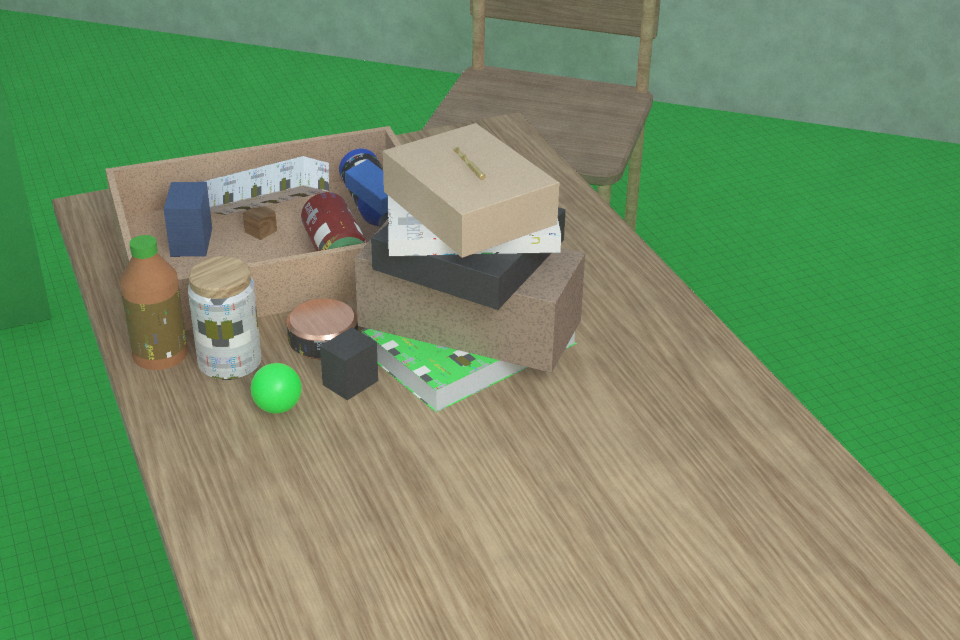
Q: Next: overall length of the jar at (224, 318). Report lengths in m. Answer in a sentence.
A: My estimate is 0.14 meters.
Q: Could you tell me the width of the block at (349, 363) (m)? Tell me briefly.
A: The block at (349, 363): about 0.06 meters.
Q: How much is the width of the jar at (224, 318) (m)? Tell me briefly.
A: About 0.07 meters across.
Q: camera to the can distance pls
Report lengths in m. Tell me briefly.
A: Around 1.62 meters.
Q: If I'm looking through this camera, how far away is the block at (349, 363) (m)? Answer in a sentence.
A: It's about 1.54 meters away.
